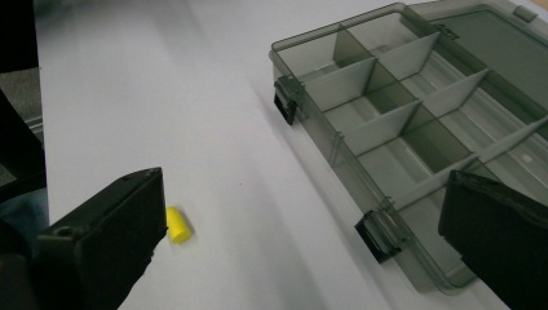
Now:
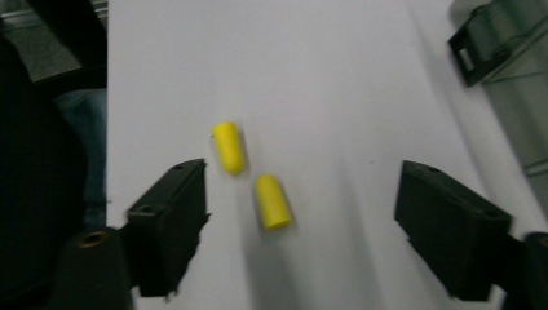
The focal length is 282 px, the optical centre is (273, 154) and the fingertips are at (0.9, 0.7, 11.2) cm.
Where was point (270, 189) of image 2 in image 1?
[172, 214]
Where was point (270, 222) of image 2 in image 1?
[174, 235]
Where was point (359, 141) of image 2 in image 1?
[231, 172]
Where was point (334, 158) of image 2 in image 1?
[215, 186]
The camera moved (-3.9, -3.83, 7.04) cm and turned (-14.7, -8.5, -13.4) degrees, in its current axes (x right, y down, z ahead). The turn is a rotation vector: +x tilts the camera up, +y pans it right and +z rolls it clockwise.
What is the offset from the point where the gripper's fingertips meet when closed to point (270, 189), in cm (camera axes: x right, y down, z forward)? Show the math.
Same point in image 1: (172, 214)
Lens distortion: small
Without the rotation = (172, 214) rotated by (14.7, 8.5, 13.4) degrees = (216, 121)
Disparity in y = 121 - 189 = -68 px
Pixels from centre = 121 - 154 = -33 px
Depth = (focal length × move down - pixels from centre × move ahead) / disparity = (282 × (-3.83) - (-33) × 7.04) / (-68) = (-1080.06 - (-232.32)) / (-68) = -847.74 / (-68) = 12.5 cm
Right of the camera = (x - centre x) × depth / focal length = (270 - 273) × 12.5 / 282 = -0.1 cm
Down from the camera = (y - centre y) × depth / focal length = (189 - 154) × 12.5 / 282 = 1.6 cm
Offset = (right, down, depth) - fingertips = (-0.1, 1.6, 12.5) - (0.9, 0.7, 11.2) = (-1.0, 0.9, 1.3) cm
Between the fingers? maybe
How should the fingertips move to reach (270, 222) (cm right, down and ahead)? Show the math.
Same point in image 1: (174, 235)
Lens distortion: small
Without the rotation = (174, 235) rotated by (14.7, 8.5, 13.4) degrees = (214, 141)
Disparity in y = 141 - 222 = -81 px
Pixels from centre = 141 - 154 = -13 px
Depth = (focal length × move down - pixels from centre × move ahead) / disparity = (282 × (-3.83) - (-13) × 7.04) / (-81) = (-1080.06 - (-91.52)) / (-81) = -988.54 / (-81) = 12.2 cm
Right of the camera = (x - centre x) × depth / focal length = (270 - 273) × 12.2 / 282 = -0.1 cm
Down from the camera = (y - centre y) × depth / focal length = (222 - 154) × 12.2 / 282 = 2.9 cm
Offset = (right, down, depth) - fingertips = (-0.1, 2.9, 12.2) - (0.9, 0.7, 11.2) = (-1.0, 2.2, 1.0) cm
Between the fingers? no
